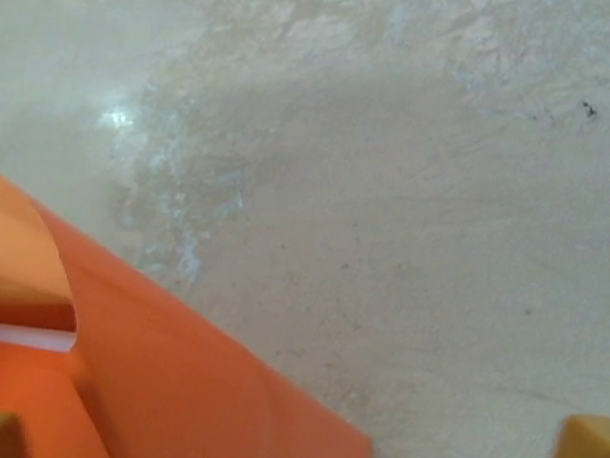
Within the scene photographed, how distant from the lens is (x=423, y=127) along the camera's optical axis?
30.7 cm

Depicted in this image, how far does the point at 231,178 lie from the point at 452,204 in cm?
12.2

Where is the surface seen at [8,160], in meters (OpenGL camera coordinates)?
(-0.200, 0.046, -0.384)

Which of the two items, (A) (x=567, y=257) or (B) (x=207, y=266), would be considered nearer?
(A) (x=567, y=257)

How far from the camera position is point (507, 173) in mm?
285

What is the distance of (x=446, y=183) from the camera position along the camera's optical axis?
0.291m

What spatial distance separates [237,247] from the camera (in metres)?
0.310

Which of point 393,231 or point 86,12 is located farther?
point 86,12

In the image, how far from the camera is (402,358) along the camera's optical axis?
26.4 cm

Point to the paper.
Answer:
[201, 442]

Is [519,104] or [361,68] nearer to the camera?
[519,104]

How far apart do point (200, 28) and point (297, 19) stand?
2.69 inches

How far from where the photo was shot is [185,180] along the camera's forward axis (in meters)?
0.336

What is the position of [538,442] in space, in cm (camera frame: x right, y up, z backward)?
(9.4, -8.6, -23.6)

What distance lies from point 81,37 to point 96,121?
81 millimetres

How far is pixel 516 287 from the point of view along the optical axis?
0.862ft

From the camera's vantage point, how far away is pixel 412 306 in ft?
0.892

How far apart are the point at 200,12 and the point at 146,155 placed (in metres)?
0.111
